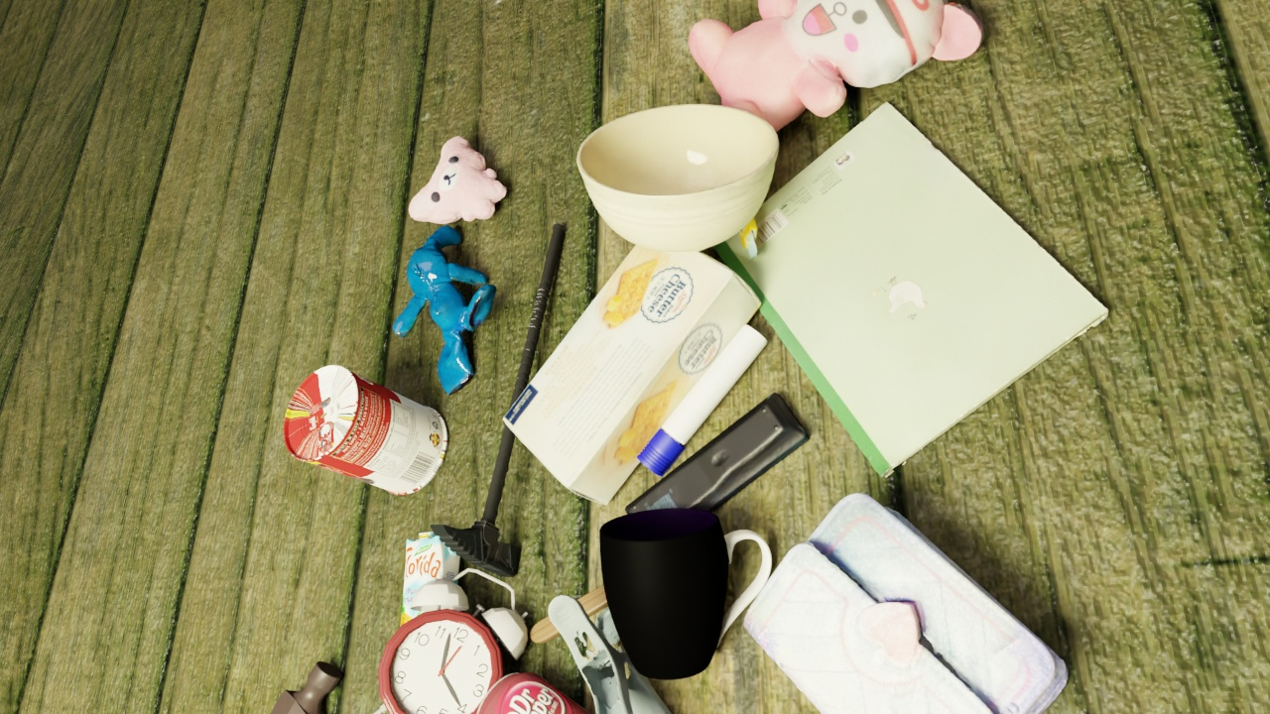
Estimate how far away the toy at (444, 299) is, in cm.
86.9
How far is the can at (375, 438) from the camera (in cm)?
81.3
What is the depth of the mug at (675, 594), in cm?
62.6
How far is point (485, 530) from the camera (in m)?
0.78
